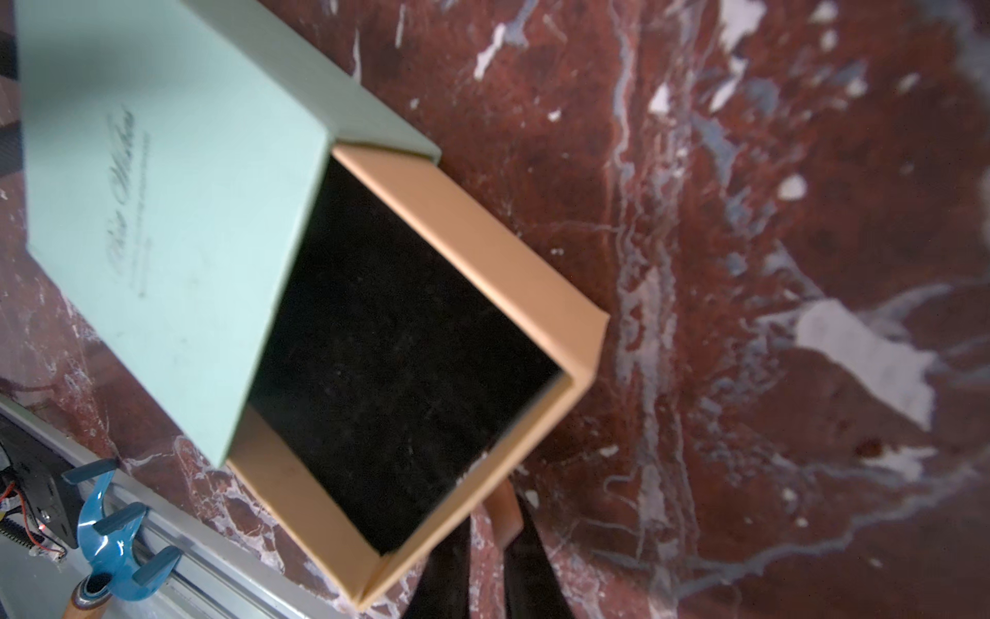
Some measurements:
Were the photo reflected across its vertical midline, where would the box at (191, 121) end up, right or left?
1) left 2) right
2) right
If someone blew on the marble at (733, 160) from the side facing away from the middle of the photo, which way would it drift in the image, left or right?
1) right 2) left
2) left
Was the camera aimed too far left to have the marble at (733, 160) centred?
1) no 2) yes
2) yes
